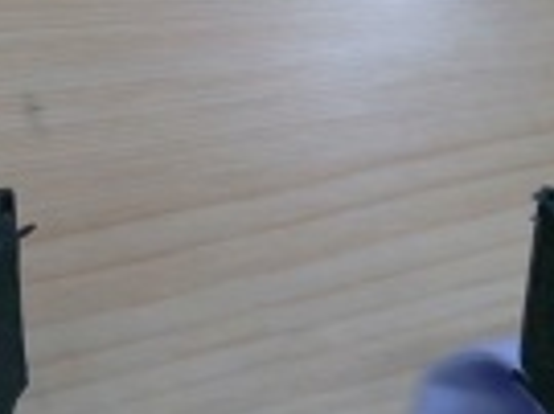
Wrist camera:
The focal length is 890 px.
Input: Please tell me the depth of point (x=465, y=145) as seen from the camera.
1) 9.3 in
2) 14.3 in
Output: 1)
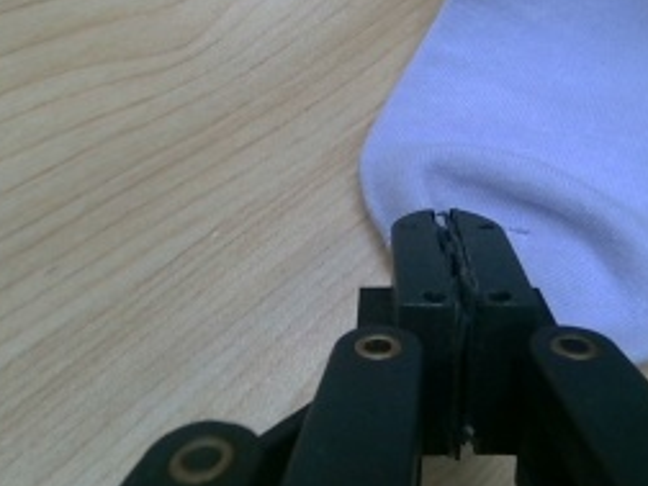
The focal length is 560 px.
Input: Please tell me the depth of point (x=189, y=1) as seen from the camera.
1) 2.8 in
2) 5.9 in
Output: 2)
